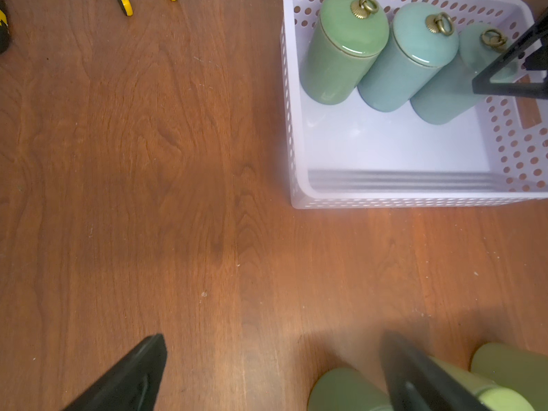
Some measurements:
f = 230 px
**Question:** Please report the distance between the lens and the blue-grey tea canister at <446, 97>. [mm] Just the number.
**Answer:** 302

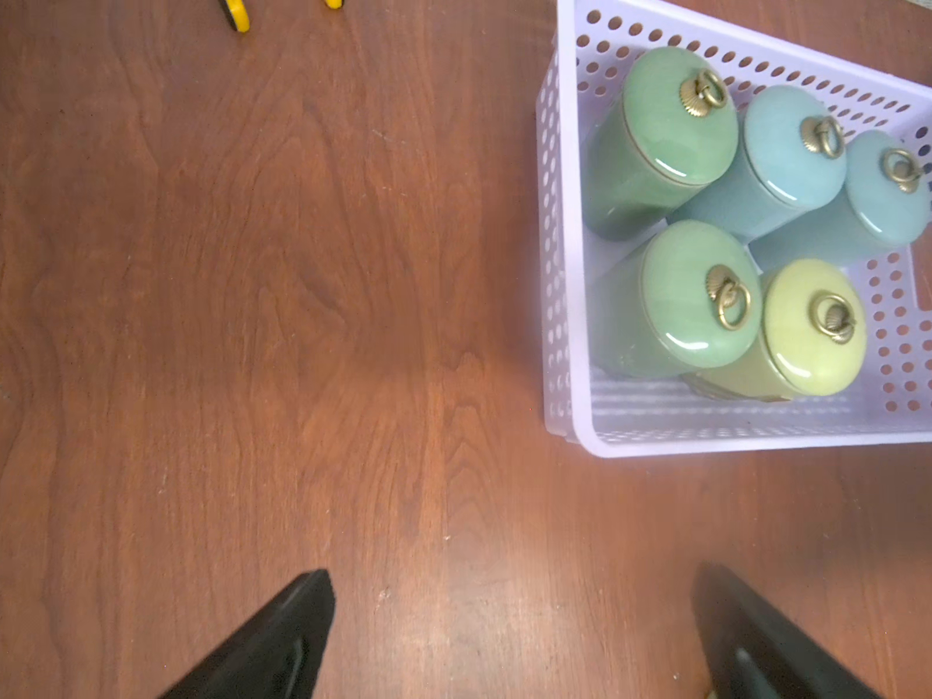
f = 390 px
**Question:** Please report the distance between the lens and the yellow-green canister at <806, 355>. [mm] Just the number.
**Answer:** 227

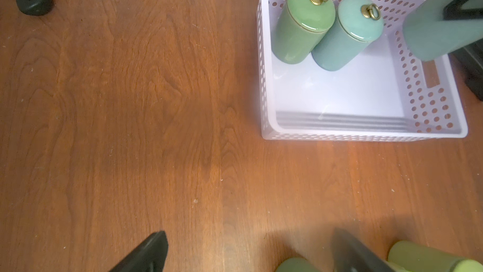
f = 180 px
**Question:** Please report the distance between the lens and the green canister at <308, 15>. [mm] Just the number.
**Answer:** 256

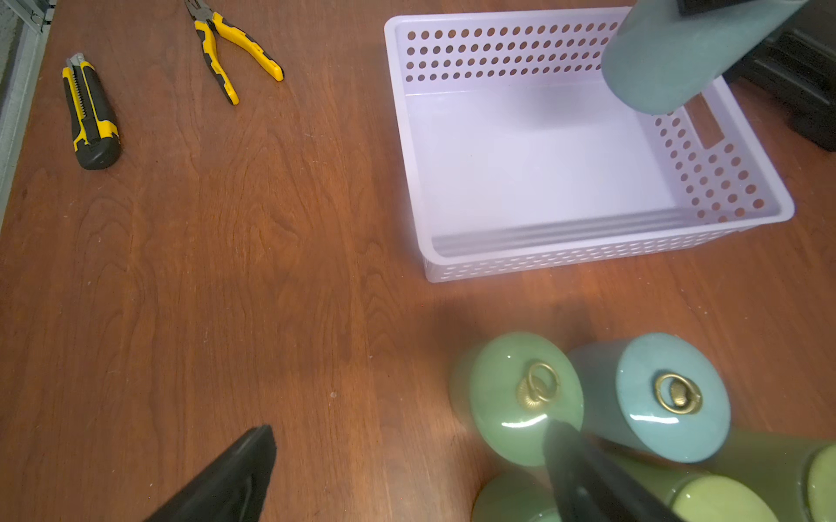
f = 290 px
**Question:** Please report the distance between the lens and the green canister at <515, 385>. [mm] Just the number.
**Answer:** 190

